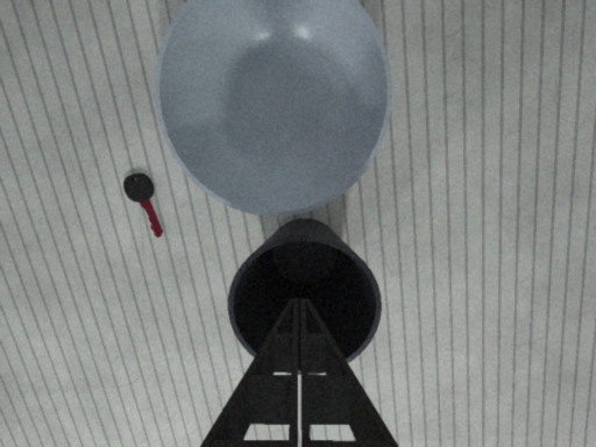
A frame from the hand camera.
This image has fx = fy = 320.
From the lens, pixel <212, 240> is about 26.1 cm away.
The bowl seen at <274, 99> is at a depth of 23.0 cm.
From the lens, pixel <389, 299> is about 27.0 cm away.
The range from the camera to the key seen at <143, 197> is 25.0 cm.
Along the camera's viewing axis, pixel <130, 148> is 24.5 cm out.
